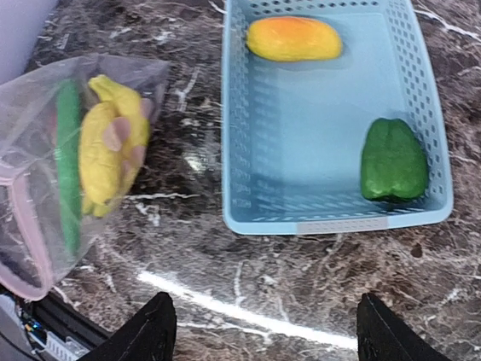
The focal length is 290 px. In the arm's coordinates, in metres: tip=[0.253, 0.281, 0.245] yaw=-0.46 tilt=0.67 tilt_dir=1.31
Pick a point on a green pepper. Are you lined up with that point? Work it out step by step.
Green pepper: at (395, 167)
Going straight down, the gripper lands at: (299, 249)
Offset right in the image ≈ 0.096 m
Offset up in the image ≈ 0.077 m
Image right, in the arm's axes = (cos(yaw), sin(yaw)) = (cos(-0.46), sin(-0.46)) = (0.896, -0.444)
Image up, in the arm's axes = (-sin(yaw), cos(yaw)) = (0.444, 0.896)
Move = offset right × image right + offset up × image up = 0.096 × (0.896, -0.444) + 0.077 × (0.444, 0.896) = (0.120, 0.026) m
Target = tip + move = (0.253, 0.281) + (0.120, 0.026) = (0.373, 0.307) m
Distance to move = √(0.120² + 0.026²) = 0.123 m
Lined up (within 0.02 m)? 0.123 ≥ 0.02, so no
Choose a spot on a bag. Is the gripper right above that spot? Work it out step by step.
Bag: at (108, 103)
Going straight down, the gripper lands at: (299, 249)
Offset right in the image ≈ -0.205 m
Offset up in the image ≈ 0.159 m
Image right, in the arm's axes = (cos(yaw), sin(yaw)) = (cos(-0.46), sin(-0.46)) = (0.896, -0.444)
Image up, in the arm's axes = (-sin(yaw), cos(yaw)) = (0.444, 0.896)
Move = offset right × image right + offset up × image up = -0.205 × (0.896, -0.444) + 0.159 × (0.444, 0.896) = (-0.113, 0.233) m
Target = tip + move = (0.253, 0.281) + (-0.113, 0.233) = (0.140, 0.514) m
Distance to move = √((-0.113)² + 0.233²) = 0.259 m
Lined up (within 0.02 m)? 0.259 ≥ 0.02, so no
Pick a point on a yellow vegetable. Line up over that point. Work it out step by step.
Yellow vegetable: at (285, 37)
Going straight down, the gripper lands at: (299, 249)
Offset right in the image ≈ -0.005 m
Offset up in the image ≈ 0.237 m
Image right, in the arm's axes = (cos(yaw), sin(yaw)) = (cos(-0.46), sin(-0.46)) = (0.896, -0.444)
Image up, in the arm's axes = (-sin(yaw), cos(yaw)) = (0.444, 0.896)
Move = offset right × image right + offset up × image up = -0.005 × (0.896, -0.444) + 0.237 × (0.444, 0.896) = (0.101, 0.215) m
Target = tip + move = (0.253, 0.281) + (0.101, 0.215) = (0.354, 0.496) m
Distance to move = √(0.101² + 0.215²) = 0.238 m
Lined up before moving (within 0.02 m)? 0.238 ≥ 0.02, so no
